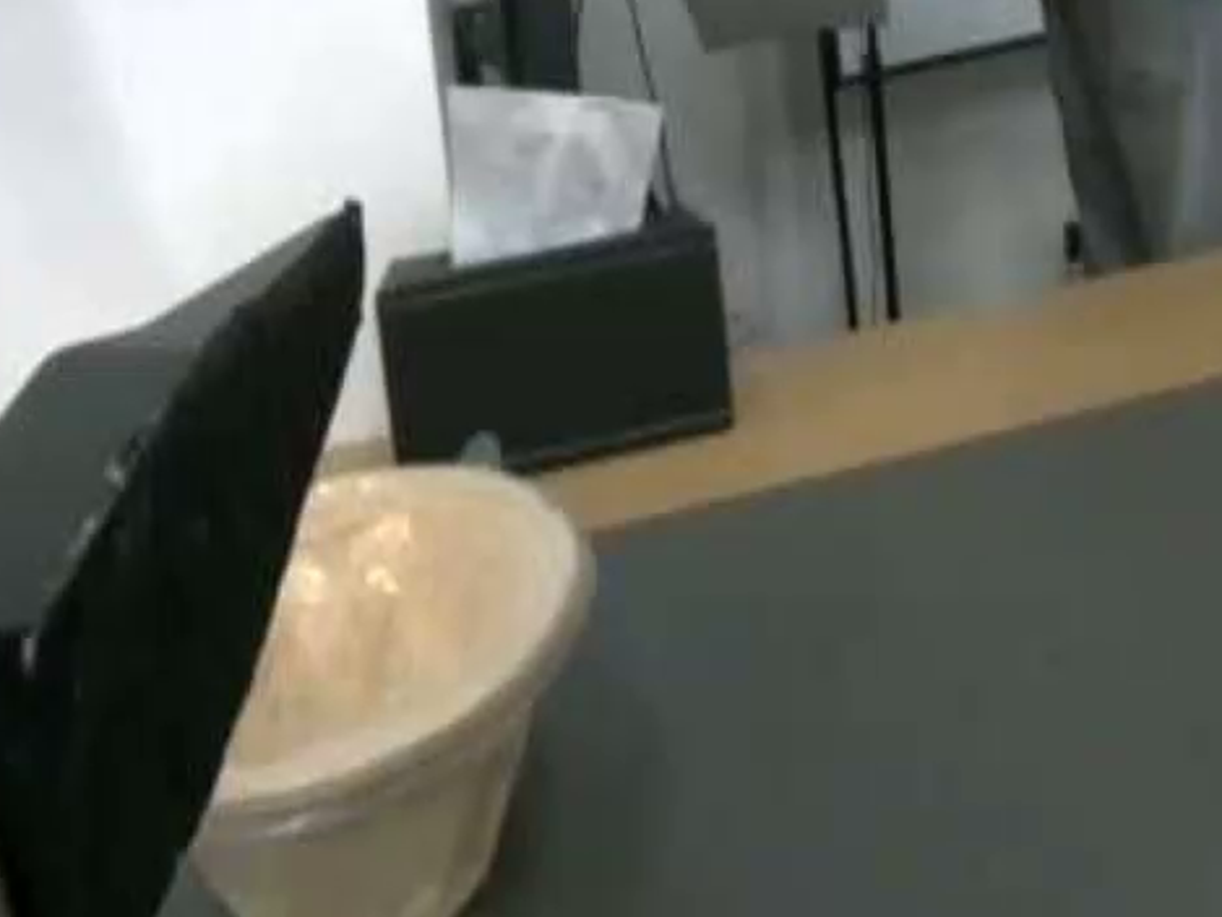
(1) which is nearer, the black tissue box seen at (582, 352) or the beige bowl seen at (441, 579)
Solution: the beige bowl
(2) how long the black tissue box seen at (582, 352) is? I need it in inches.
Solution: 7.7 in
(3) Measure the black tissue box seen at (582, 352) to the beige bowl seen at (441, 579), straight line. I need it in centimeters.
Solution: 28.0 cm
